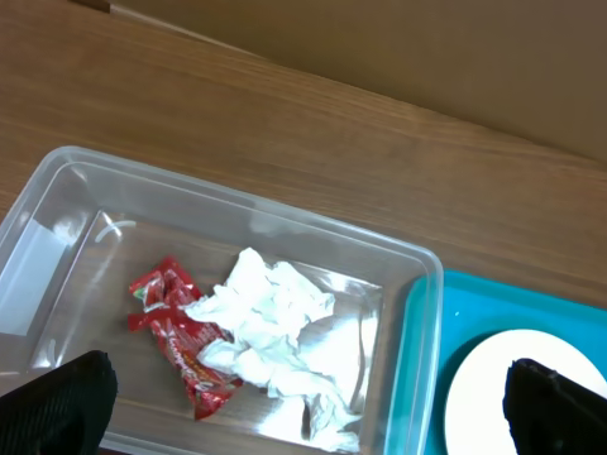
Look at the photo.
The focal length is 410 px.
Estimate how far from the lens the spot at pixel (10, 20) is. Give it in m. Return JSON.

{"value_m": 0.452}

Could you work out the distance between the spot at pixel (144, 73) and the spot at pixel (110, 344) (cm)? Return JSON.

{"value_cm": 29.0}

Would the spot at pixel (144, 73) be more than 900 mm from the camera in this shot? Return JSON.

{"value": false}

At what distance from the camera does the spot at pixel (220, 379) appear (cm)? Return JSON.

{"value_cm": 32.7}

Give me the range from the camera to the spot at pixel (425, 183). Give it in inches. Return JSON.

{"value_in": 18.5}

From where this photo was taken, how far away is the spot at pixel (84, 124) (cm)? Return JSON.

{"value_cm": 42.7}

